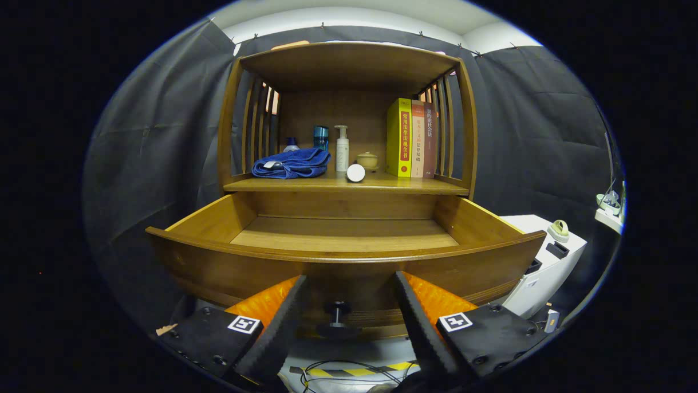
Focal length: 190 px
Which object, the countertop at (x=382, y=185) or the white pump bottle at (x=341, y=148), has more distance to the camera?

the white pump bottle

What's the as-the-crow-flies distance from the countertop at (x=382, y=185) to the crumpled blue towel at (x=291, y=163) (inches)?

about 8.8 inches

The teal bottle at (x=320, y=136) vs the drawer at (x=347, y=259): is the first one farther from the camera? (Y/N)

Y

Let me know the depth of the small yellowish lidded pot at (x=367, y=160). In inches, please.

about 23.9 inches

how far the teal bottle at (x=320, y=136) from point (x=384, y=164)
In inches, please.

about 10.2 inches

camera to the crumpled blue towel at (x=291, y=163) distance pls
In inches, please.

about 17.0 inches

how much further back is point (x=411, y=230) compared to point (x=252, y=306)
In inches, please.

about 13.7 inches

Less than 16 inches from the camera: is that where point (x=212, y=223) is? (Y/N)

Y

